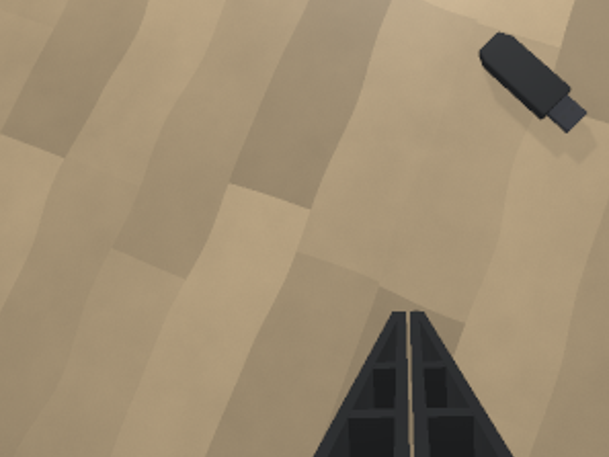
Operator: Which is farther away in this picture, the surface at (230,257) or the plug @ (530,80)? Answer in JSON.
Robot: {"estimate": "surface at (230,257)"}
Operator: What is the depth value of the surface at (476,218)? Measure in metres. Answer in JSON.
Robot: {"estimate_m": 0.235}
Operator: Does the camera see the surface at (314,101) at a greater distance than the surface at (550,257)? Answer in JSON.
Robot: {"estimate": true}
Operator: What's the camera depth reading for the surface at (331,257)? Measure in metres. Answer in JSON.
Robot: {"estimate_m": 0.251}
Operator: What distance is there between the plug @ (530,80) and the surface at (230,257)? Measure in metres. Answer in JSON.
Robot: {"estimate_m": 0.155}
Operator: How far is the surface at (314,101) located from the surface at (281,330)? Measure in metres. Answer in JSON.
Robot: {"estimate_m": 0.105}
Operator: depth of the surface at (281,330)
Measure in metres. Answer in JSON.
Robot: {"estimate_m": 0.254}
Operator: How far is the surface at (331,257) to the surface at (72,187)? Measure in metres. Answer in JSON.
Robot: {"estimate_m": 0.132}
